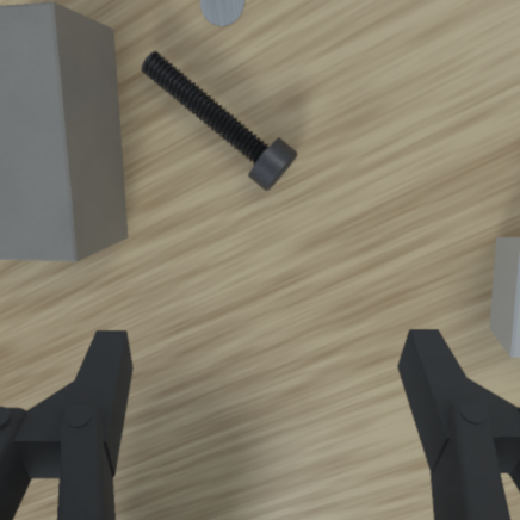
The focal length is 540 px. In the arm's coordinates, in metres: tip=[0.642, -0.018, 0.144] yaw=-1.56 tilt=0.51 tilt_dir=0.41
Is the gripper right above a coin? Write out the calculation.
Coin: at (222, 1)
Going straight down, the gripper lands at: (308, 238)
Error right in the picture ≈ -0.043 m
Error up in the picture ≈ 0.107 m
Picture right, in the arm's axes = (cos(yaw), sin(yaw)) = (cos(-1.56), sin(-1.56)) = (0.011, -1.000)
Picture up, in the arm's axes = (-sin(yaw), cos(yaw)) = (1.000, 0.011)
Move = error right × picture right + error up × picture up = -0.043 × (0.011, -1.000) + 0.107 × (1.000, 0.011) = (0.107, 0.044) m
Goal = tip + move = (0.642, -0.018) + (0.107, 0.044) = (0.749, 0.026) m
Distance to move = √(0.107² + 0.044²) = 0.116 m
Lined up (within 0.02 m)? 0.116 ≥ 0.02, so no
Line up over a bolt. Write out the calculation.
Bolt: at (222, 122)
Going straight down, the gripper lands at: (308, 238)
Error right in the picture ≈ -0.039 m
Error up in the picture ≈ 0.054 m
Picture right, in the arm's axes = (cos(yaw), sin(yaw)) = (cos(-1.56), sin(-1.56)) = (0.011, -1.000)
Picture up, in the arm's axes = (-sin(yaw), cos(yaw)) = (1.000, 0.011)
Move = error right × picture right + error up × picture up = -0.039 × (0.011, -1.000) + 0.054 × (1.000, 0.011) = (0.054, 0.040) m
Goal = tip + move = (0.642, -0.018) + (0.054, 0.040) = (0.696, 0.022) m
Distance to move = √(0.054² + 0.040²) = 0.067 m
Lined up to begin with (within 0.02 m)? 0.067 ≥ 0.02, so no
